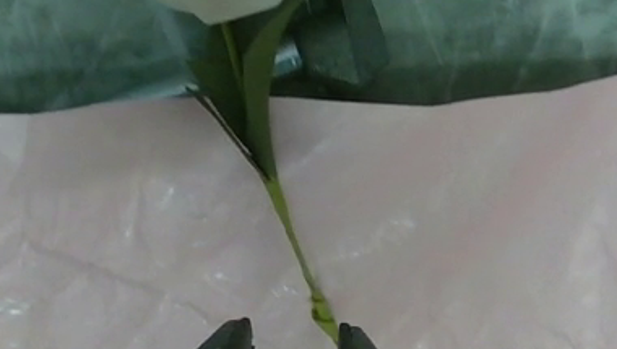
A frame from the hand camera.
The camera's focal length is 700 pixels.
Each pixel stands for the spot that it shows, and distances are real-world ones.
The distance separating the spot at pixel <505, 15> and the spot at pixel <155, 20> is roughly 99 mm.
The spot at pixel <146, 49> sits 174 mm from the camera.
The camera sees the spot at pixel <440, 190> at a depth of 210 mm.
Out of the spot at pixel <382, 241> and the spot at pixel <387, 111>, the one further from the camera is the spot at pixel <382, 241>.
